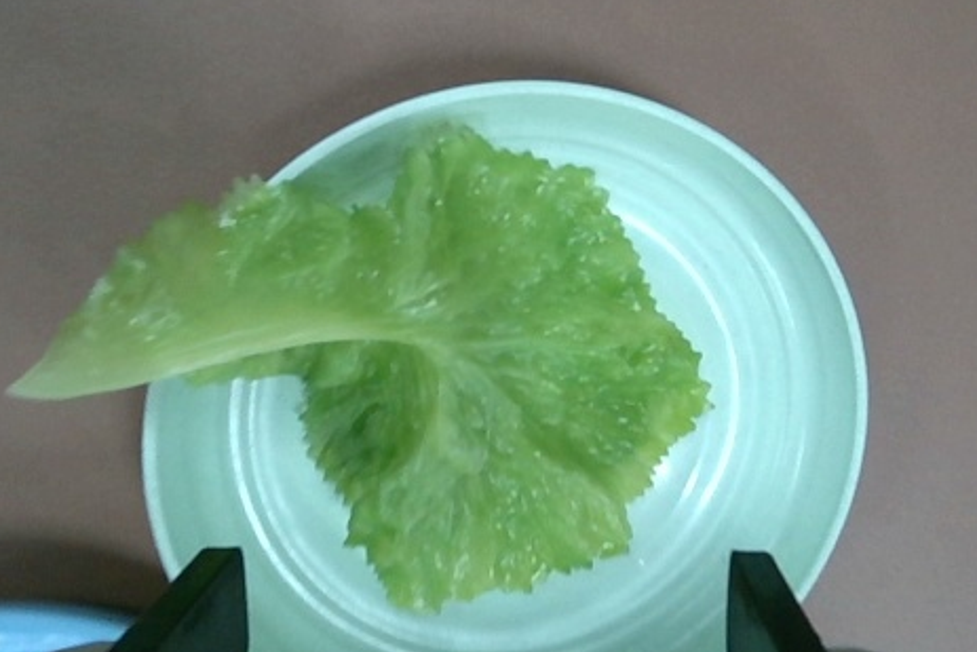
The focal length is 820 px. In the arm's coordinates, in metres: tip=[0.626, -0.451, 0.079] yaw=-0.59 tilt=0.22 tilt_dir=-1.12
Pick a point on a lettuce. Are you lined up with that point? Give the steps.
Lettuce: pixel (469, 387)
Where the gripper would land: (458, 477)
Offset right in the image ≈ 0.004 m
Offset up in the image ≈ 0.024 m
Image right, in the arm's axes = (cos(yaw), sin(yaw)) = (cos(-0.59), sin(-0.59)) = (0.831, -0.556)
Image up, in the arm's axes = (-sin(yaw), cos(yaw)) = (0.556, 0.831)
Move = offset right · image right + offset up · image up = 0.004 · (0.831, -0.556) + 0.024 · (0.556, 0.831) = (0.017, 0.018) m
New position = tip + move = (0.626, -0.451) + (0.017, 0.018) = (0.643, -0.433) m
Length of the move = √(0.017² + 0.018²) = 0.025 m
Lined up (within 0.02 m)? 0.025 ≥ 0.02, so no
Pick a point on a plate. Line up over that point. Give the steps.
Plate: pixel (783, 323)
Where the gripper would land: (458, 477)
Offset right in the image ≈ 0.098 m
Offset up in the image ≈ 0.034 m
Image right, in the arm's axes = (cos(yaw), sin(yaw)) = (cos(-0.59), sin(-0.59)) = (0.831, -0.556)
Image up, in the arm's axes = (-sin(yaw), cos(yaw)) = (0.556, 0.831)
Move = offset right · image right + offset up · image up = 0.098 · (0.831, -0.556) + 0.034 · (0.556, 0.831) = (0.100, -0.026) m
New position = tip + move = (0.626, -0.451) + (0.100, -0.026) = (0.726, -0.477) m
Length of the move = √(0.100² + (-0.026)²) = 0.103 m
Already lined up (within 0.02 m)? 0.103 ≥ 0.02, so no
